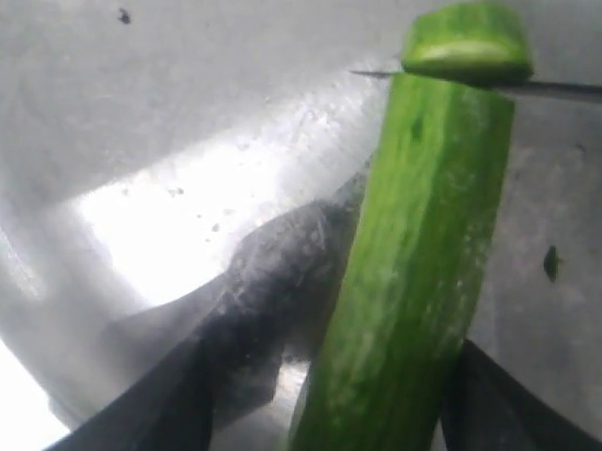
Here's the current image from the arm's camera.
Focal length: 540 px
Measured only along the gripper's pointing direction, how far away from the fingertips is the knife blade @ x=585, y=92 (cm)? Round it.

That'd be 2 cm.

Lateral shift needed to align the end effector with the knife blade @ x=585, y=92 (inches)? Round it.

Close to 2 in to the right.

